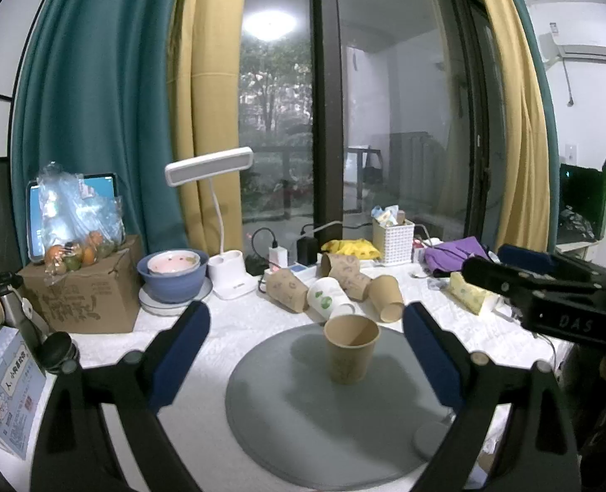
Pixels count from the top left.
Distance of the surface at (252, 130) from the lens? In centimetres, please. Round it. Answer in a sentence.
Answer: In camera coordinates, the surface at (252, 130) has a depth of 66 cm.
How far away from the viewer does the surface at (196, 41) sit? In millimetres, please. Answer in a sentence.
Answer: The surface at (196, 41) has a depth from the camera of 367 mm.
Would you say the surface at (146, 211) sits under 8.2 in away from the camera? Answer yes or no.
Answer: no
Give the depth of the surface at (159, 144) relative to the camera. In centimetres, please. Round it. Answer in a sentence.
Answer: In camera coordinates, the surface at (159, 144) has a depth of 44 cm.
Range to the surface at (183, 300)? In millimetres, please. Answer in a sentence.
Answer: The surface at (183, 300) has a depth from the camera of 484 mm.
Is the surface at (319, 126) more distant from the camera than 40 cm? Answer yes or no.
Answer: yes
